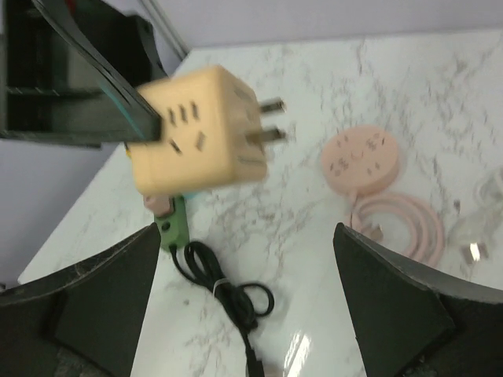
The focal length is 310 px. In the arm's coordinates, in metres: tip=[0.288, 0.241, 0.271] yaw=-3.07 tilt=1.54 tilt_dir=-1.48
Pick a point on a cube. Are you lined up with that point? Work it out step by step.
Cube: pixel (208, 109)
Spot straight below the gripper: (341, 341)
Error right in the picture ≈ 0.003 m
Error up in the picture ≈ 0.034 m
Picture right, in the arm's axes = (cos(yaw), sin(yaw)) = (cos(-3.07), sin(-3.07)) = (-0.997, -0.072)
Picture up, in the arm's axes = (-sin(yaw), cos(yaw)) = (0.072, -0.997)
Move = error right × picture right + error up × picture up = 0.003 × (-0.997, -0.072) + 0.034 × (0.072, -0.997) = (-0.001, -0.034) m
Goal = tip + move = (0.288, 0.241) + (-0.001, -0.034) = (0.287, 0.207) m
Distance to move = √((-0.001)² + (-0.034)²) = 0.034 m
Lined up (within 0.02 m)? 0.034 ≥ 0.02, so no
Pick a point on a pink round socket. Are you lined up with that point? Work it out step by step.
Pink round socket: pixel (360, 165)
Spot straight below the gripper: (341, 341)
Error right in the picture ≈ 0.068 m
Error up in the picture ≈ 0.200 m
Picture right, in the arm's axes = (cos(yaw), sin(yaw)) = (cos(-3.07), sin(-3.07)) = (-0.997, -0.072)
Picture up, in the arm's axes = (-sin(yaw), cos(yaw)) = (0.072, -0.997)
Move = error right × picture right + error up × picture up = 0.068 × (-0.997, -0.072) + 0.200 × (0.072, -0.997) = (-0.053, -0.204) m
Goal = tip + move = (0.288, 0.241) + (-0.053, -0.204) = (0.235, 0.037) m
Distance to move = √((-0.053)² + (-0.204)²) = 0.211 m
Lined up (within 0.02 m)? 0.211 ≥ 0.02, so no
